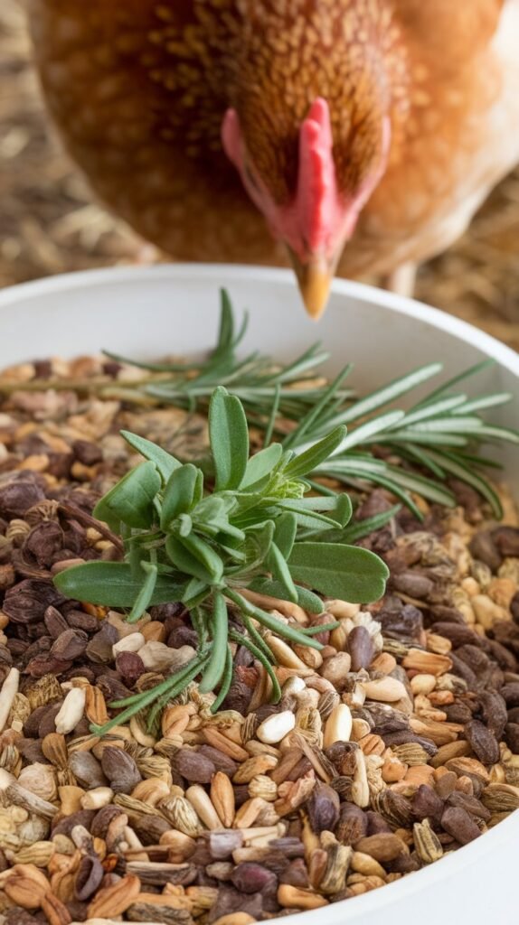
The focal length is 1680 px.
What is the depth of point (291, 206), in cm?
50.1
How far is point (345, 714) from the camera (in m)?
0.350
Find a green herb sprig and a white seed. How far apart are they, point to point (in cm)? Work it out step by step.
Green herb sprig: at (227, 550), depth ≈ 33.6 cm
White seed: at (360, 781), depth ≈ 34.0 cm
Offset across the image ≈ 5.4 cm
Depth offset = 34.0 - 33.6 = 0.4 cm
Straight-line distance = sqrt(offset across the image^2 + depth offset^2) = sqrt(5.4^2 + 0.4^2) = 5.4 cm
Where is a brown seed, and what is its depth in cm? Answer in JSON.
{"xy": [223, 798], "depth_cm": 33.6}
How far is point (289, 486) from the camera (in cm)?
35.0
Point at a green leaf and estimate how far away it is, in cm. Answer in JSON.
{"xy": [114, 584], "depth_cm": 34.0}
